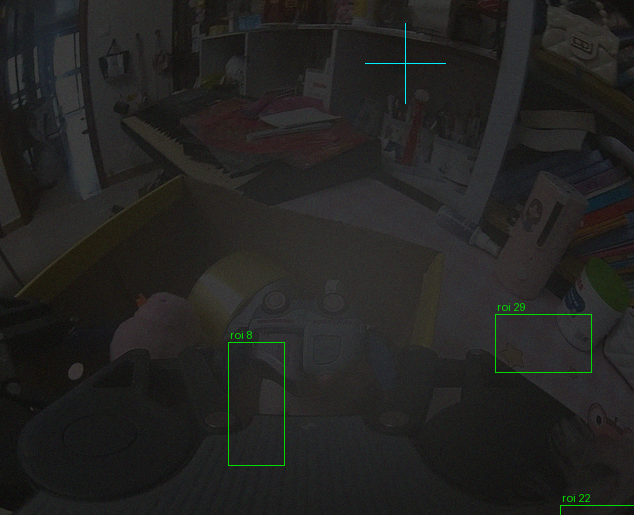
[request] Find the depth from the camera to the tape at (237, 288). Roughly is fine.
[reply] 8 inches
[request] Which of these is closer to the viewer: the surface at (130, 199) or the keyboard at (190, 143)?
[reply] the keyboard at (190, 143)
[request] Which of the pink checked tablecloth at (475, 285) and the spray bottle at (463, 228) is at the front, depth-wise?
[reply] the pink checked tablecloth
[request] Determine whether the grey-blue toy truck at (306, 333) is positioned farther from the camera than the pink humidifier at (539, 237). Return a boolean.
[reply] false
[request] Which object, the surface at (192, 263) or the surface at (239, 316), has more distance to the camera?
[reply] the surface at (192, 263)
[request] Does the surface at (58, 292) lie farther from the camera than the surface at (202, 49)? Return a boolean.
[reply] false
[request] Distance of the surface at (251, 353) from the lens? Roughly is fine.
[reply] 5 inches
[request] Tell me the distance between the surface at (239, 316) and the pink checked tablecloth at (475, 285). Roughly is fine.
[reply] 12 inches
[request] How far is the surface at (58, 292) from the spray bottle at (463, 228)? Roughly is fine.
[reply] 20 inches
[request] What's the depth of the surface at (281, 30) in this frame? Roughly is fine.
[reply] 28 inches
